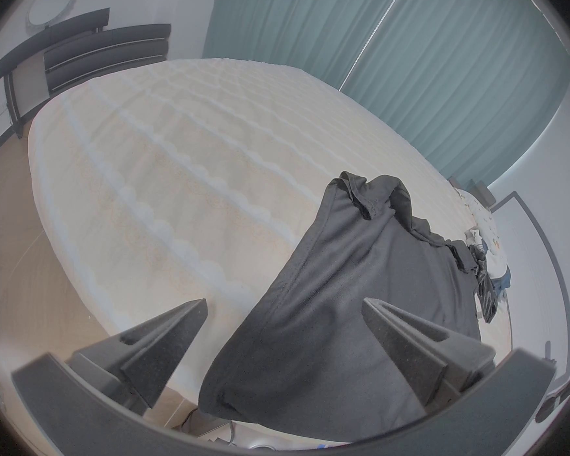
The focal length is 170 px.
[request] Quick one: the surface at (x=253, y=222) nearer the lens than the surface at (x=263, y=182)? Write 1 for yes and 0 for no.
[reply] 1
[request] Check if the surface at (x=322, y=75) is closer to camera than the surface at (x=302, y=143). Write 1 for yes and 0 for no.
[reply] 0
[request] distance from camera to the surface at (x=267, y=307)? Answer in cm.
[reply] 12.5 cm
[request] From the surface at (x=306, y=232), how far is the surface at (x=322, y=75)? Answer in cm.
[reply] 163.0 cm
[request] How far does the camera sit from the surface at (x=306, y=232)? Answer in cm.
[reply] 18.0 cm
